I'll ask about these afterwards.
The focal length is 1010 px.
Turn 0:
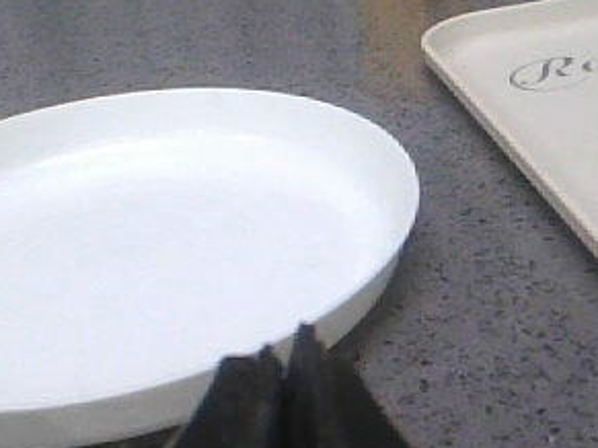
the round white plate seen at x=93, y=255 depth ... 31.5 centimeters
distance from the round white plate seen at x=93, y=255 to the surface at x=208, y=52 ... 19.9 centimeters
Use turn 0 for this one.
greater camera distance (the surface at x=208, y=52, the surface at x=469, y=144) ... the surface at x=208, y=52
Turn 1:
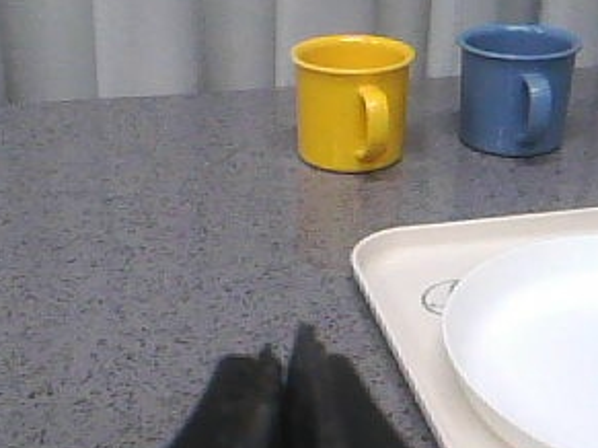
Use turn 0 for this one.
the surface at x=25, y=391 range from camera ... 25.5 centimeters
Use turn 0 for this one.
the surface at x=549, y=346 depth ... 24.9 centimeters
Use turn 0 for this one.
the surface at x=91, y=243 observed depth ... 32.2 centimeters
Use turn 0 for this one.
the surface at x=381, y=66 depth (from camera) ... 44.2 centimeters
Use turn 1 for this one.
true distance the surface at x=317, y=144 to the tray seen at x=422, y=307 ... 18.3 centimeters
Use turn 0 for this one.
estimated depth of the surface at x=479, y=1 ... 51.1 centimeters
